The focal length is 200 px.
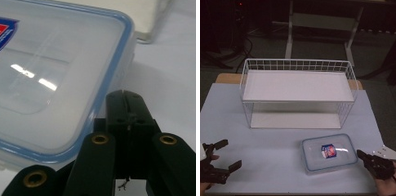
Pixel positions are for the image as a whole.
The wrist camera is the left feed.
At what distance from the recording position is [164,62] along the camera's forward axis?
0.209 metres

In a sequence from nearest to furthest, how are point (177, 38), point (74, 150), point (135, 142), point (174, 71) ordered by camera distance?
point (135, 142), point (74, 150), point (174, 71), point (177, 38)

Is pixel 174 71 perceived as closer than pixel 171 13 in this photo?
Yes

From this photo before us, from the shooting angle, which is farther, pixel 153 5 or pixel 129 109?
pixel 153 5

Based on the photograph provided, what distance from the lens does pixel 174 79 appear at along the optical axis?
19.5 centimetres

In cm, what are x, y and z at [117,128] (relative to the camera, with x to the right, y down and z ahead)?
(0.8, 1.2, 7.7)

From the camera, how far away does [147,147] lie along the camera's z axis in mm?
77

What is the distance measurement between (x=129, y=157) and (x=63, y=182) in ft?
0.093

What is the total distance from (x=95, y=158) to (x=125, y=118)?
0.081ft

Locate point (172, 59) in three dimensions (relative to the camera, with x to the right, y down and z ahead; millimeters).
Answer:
(79, -41, 211)

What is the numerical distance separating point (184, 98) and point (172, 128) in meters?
0.034

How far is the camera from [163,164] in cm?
6.1

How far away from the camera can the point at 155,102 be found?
0.181 meters

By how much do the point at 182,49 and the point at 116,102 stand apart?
0.529ft

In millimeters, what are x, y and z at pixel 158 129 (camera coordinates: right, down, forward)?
(24, 12, 78)

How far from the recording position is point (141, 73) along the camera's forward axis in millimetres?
201

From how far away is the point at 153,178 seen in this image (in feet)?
0.234

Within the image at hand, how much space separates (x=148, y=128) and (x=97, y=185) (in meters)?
0.034

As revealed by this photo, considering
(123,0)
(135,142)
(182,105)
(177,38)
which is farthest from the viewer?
(123,0)

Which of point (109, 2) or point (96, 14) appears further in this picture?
point (109, 2)

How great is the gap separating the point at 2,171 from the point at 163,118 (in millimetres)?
132

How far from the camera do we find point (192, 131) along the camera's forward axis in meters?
0.162

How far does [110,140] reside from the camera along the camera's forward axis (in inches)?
2.79
